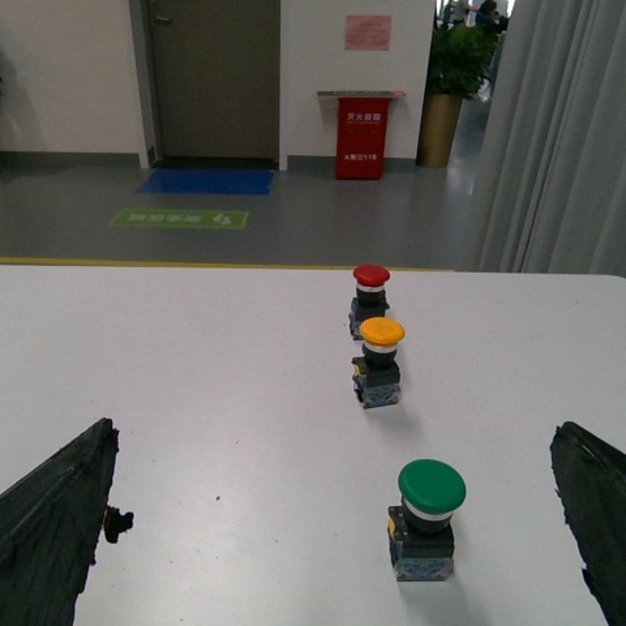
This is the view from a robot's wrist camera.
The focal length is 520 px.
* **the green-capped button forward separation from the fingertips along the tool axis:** 118 millimetres.
